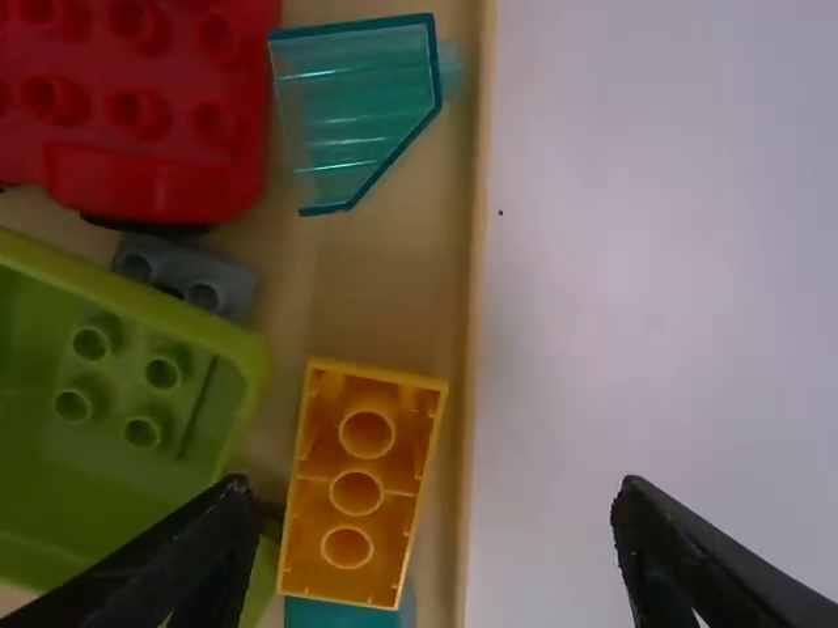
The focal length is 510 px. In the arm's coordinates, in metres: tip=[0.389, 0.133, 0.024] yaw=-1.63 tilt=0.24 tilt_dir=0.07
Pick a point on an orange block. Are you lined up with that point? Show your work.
Orange block: at (356, 486)
Going straight down, the gripper lands at: (435, 443)
Gap right in the image ~ -0.019 m
Gap up in the image ~ -0.013 m
Image right, in the arm's axes = (cos(yaw), sin(yaw)) = (cos(-1.63), sin(-1.63)) = (-0.059, -0.998)
Image up, in the arm's axes = (-sin(yaw), cos(yaw)) = (0.998, -0.059)
Move = gap right * image right + gap up * image up = -0.019 * (-0.059, -0.998) + (-0.013) * (0.998, -0.059) = (-0.012, 0.020) m
Goal = tip + move = (0.389, 0.133) + (-0.012, 0.020) = (0.377, 0.153) m
Length of the move = sqrt((-0.012)**2 + 0.020**2) = 0.023 m
Lined up (within 0.02 m)? 0.023 >= 0.02, so no
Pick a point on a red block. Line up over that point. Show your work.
Red block: at (145, 118)
Going straight down, the gripper lands at: (435, 443)
Gap right in the image ~ -0.053 m
Gap up in the image ~ 0.070 m
Image right, in the arm's axes = (cos(yaw), sin(yaw)) = (cos(-1.63), sin(-1.63)) = (-0.059, -0.998)
Image up, in the arm's axes = (-sin(yaw), cos(yaw)) = (0.998, -0.059)
Move = gap right * image right + gap up * image up = -0.053 * (-0.059, -0.998) + 0.070 * (0.998, -0.059) = (0.073, 0.049) m
Goal = tip + move = (0.389, 0.133) + (0.073, 0.049) = (0.462, 0.182) m
Length of the move = sqrt(0.073**2 + 0.049**2) = 0.088 m
Lined up before the move (within 0.02 m)? 0.088 >= 0.02, so no
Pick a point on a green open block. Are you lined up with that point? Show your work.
Green open block: at (79, 419)
Going straight down, the gripper lands at: (435, 443)
Gap right in the image ~ -0.085 m
Gap up in the image ~ 0.004 m
Image right, in the arm's axes = (cos(yaw), sin(yaw)) = (cos(-1.63), sin(-1.63)) = (-0.059, -0.998)
Image up, in the arm's axes = (-sin(yaw), cos(yaw)) = (0.998, -0.059)
Move = gap right * image right + gap up * image up = -0.085 * (-0.059, -0.998) + 0.004 * (0.998, -0.059) = (0.009, 0.085) m
Goal = tip + move = (0.389, 0.133) + (0.009, 0.085) = (0.398, 0.218) m
Length of the move = sqrt(0.009**2 + 0.085**2) = 0.085 m
Lined up (within 0.02 m)? 0.085 >= 0.02, so no
